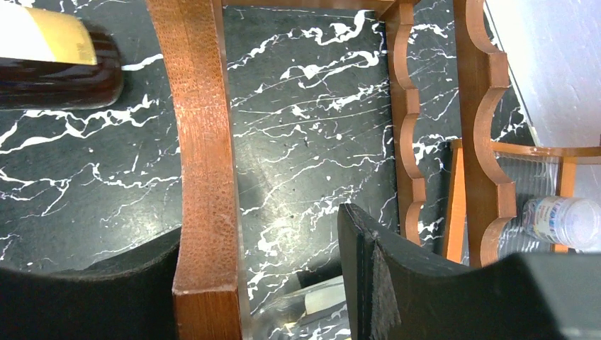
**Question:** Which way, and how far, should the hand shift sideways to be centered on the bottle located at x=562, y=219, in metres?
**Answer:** Right 0.310 m.

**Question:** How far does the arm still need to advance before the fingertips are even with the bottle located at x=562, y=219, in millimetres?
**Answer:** 97 mm.

